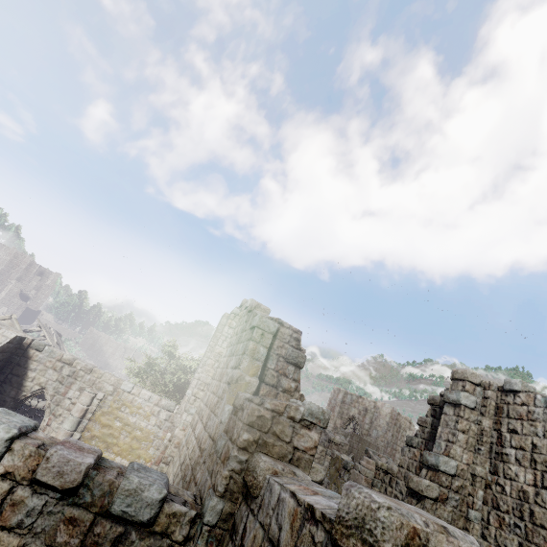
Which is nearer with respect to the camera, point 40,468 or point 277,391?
point 40,468

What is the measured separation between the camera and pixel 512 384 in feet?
37.1

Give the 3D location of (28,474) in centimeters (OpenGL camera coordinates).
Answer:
(-334, -275, -413)

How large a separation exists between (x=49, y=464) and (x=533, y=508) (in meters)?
12.5

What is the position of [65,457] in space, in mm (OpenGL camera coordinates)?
(-2907, -2586, -4254)

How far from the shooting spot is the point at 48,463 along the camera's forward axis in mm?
4184

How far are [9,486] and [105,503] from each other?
124cm

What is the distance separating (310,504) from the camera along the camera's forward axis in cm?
291

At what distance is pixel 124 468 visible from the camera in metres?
4.93

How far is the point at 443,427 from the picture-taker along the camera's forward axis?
1170 cm

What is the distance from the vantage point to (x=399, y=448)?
28209 millimetres

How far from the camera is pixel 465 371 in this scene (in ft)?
39.7

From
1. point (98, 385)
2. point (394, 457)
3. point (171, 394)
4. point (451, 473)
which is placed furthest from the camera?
point (394, 457)

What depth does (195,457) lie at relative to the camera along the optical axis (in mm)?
8731

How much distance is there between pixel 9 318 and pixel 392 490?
27840 mm

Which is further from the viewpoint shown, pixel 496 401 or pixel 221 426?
pixel 496 401

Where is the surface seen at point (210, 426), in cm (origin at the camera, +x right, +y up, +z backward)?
(-183, -445, -886)

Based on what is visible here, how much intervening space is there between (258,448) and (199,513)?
1257 mm

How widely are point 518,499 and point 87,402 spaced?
719 inches

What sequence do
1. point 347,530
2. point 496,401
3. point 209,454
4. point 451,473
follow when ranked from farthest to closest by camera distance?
point 496,401 → point 451,473 → point 209,454 → point 347,530

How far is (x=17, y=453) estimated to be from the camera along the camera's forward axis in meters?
4.15

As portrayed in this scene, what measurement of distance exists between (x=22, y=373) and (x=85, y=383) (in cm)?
306

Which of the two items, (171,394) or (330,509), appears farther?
(171,394)
